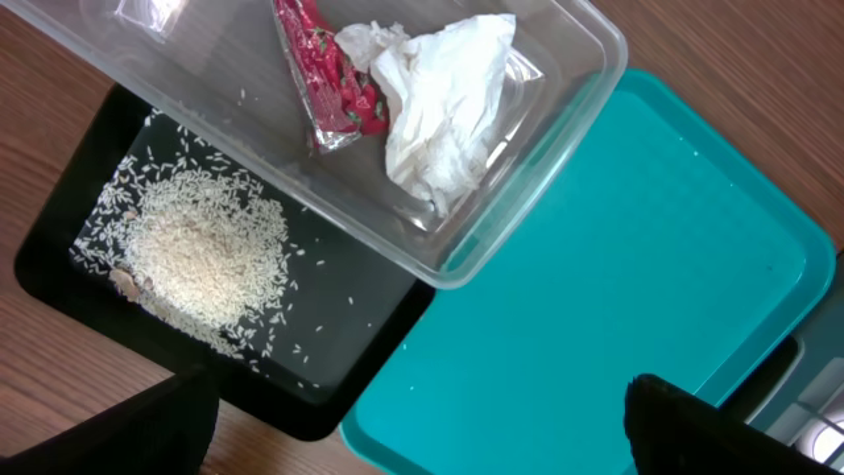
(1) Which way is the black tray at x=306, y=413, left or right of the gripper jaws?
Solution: Left
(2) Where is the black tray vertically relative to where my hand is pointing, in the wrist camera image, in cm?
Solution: Down 23.8 centimetres
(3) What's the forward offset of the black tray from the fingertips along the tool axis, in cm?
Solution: About 20.5 centimetres
